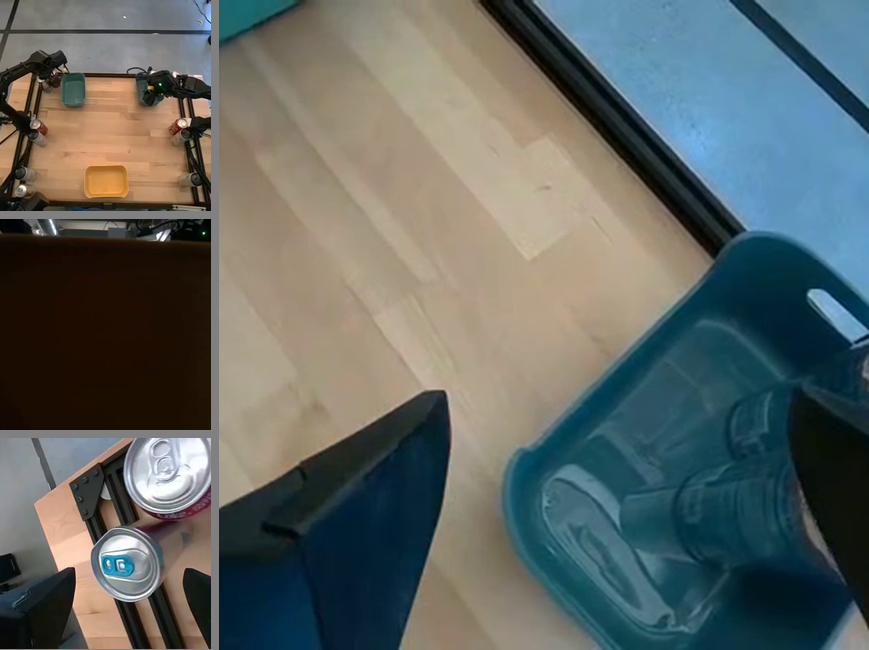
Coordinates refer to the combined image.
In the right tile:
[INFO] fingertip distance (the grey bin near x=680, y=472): 9 inches
